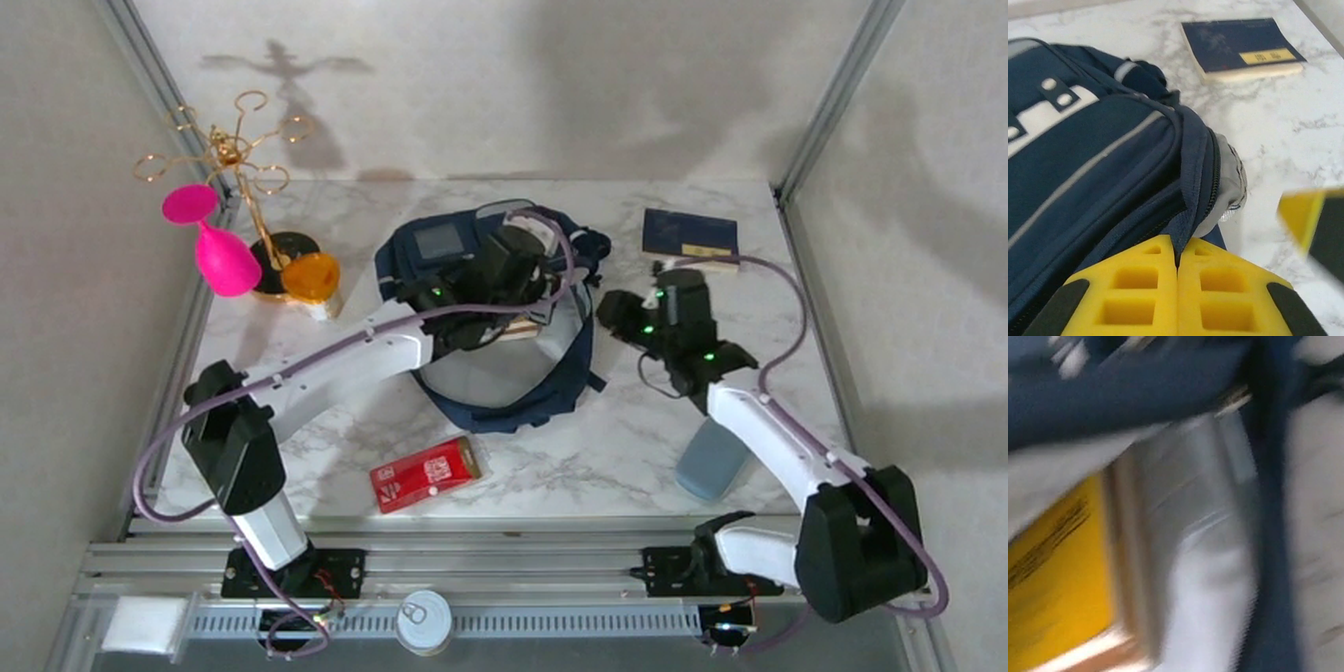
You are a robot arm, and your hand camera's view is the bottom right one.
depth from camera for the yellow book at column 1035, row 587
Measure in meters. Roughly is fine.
0.30 m.
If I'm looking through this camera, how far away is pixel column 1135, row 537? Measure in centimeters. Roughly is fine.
30 cm.
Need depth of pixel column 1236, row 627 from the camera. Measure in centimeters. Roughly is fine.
26 cm.
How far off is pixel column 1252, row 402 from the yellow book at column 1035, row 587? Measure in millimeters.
159 mm.
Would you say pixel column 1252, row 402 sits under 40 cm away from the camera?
Yes.
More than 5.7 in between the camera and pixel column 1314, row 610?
Yes.
